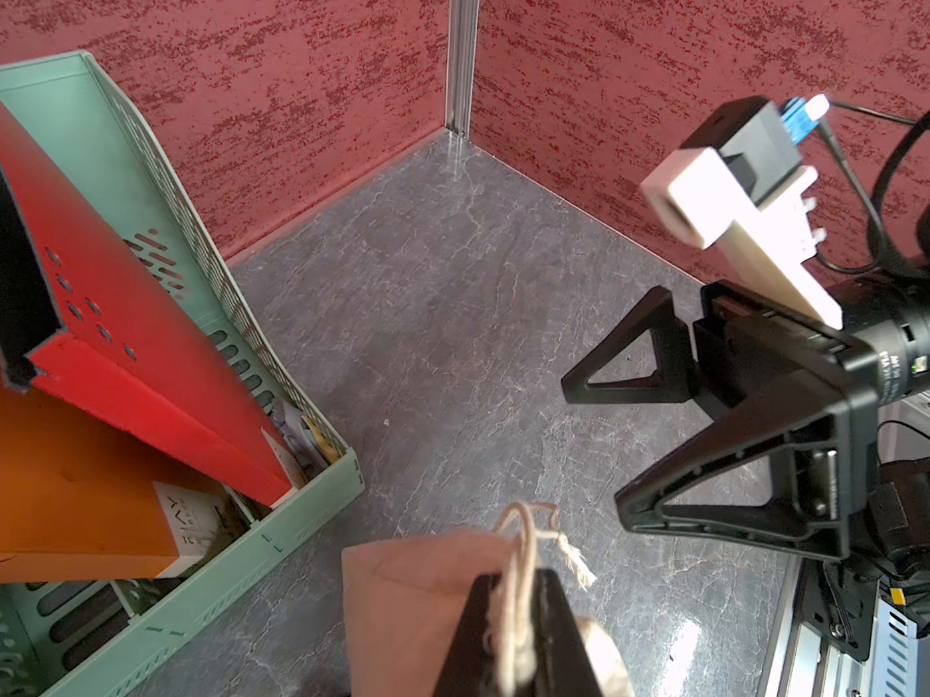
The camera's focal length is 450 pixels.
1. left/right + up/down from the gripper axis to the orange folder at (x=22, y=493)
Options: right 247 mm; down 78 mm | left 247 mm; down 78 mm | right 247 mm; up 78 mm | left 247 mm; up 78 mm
left 247 mm; down 78 mm
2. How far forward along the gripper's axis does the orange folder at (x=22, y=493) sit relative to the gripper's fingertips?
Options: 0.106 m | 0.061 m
0.106 m
